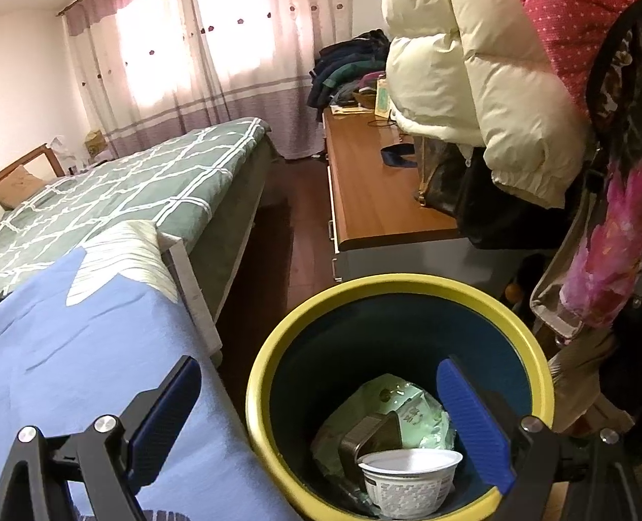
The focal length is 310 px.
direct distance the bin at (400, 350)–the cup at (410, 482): 15 cm
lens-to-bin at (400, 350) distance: 32 cm
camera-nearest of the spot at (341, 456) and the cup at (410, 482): the cup at (410, 482)
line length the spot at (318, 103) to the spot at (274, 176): 84 cm
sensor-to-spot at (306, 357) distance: 28 cm
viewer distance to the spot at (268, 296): 153 cm
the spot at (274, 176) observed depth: 271 cm
